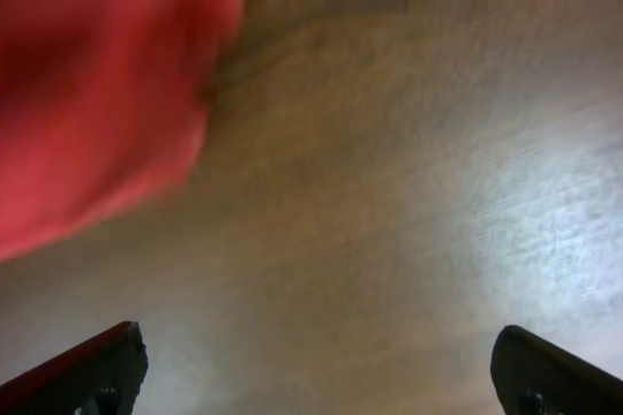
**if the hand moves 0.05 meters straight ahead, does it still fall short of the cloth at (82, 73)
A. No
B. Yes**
B

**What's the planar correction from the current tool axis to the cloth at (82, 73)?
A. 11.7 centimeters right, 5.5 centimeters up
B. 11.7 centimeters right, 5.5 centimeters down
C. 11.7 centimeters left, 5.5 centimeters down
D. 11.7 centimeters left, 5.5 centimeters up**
D

